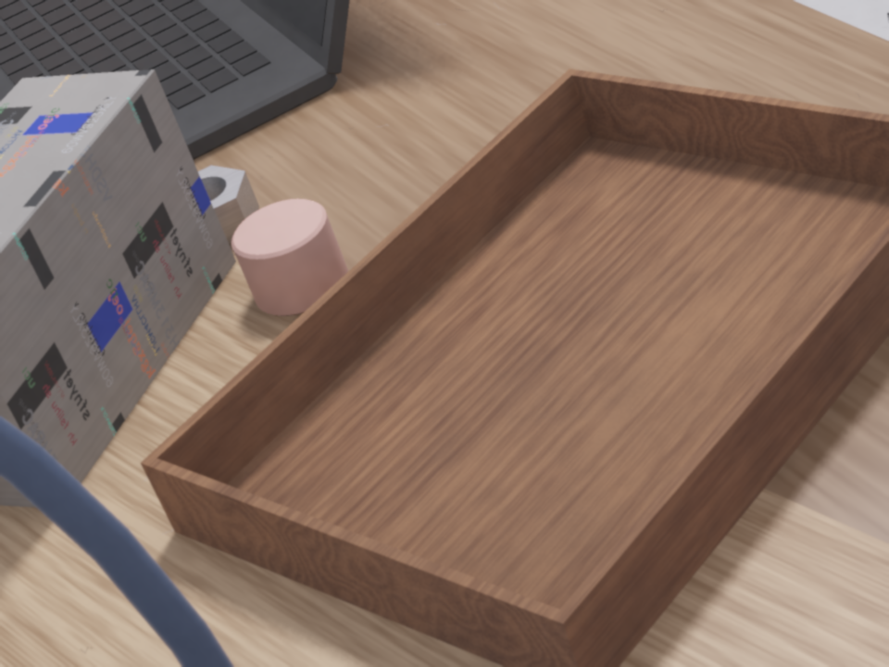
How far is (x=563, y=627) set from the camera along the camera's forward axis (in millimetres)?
578

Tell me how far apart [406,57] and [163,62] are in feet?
0.455

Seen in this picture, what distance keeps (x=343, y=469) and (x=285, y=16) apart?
0.360 m

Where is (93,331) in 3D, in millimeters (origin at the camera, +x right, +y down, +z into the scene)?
(-141, -1, 769)

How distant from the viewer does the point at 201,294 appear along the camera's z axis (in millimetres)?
839

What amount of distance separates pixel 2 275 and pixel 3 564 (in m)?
0.112

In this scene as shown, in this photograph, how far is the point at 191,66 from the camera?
39.75 inches

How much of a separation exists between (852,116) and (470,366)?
0.585 feet

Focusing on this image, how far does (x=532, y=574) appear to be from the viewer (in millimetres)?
645

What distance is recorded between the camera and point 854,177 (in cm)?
77.0

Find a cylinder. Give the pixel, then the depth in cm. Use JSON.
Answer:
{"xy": [288, 256], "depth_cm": 79.8}

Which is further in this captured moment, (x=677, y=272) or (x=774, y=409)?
(x=677, y=272)

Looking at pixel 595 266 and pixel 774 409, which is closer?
pixel 774 409

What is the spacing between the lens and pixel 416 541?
26.57 inches

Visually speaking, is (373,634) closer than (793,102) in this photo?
Yes

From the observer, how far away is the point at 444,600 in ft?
2.022

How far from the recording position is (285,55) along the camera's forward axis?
0.990m

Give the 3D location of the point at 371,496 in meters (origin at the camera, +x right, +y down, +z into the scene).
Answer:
(-0.027, 0.059, 0.702)
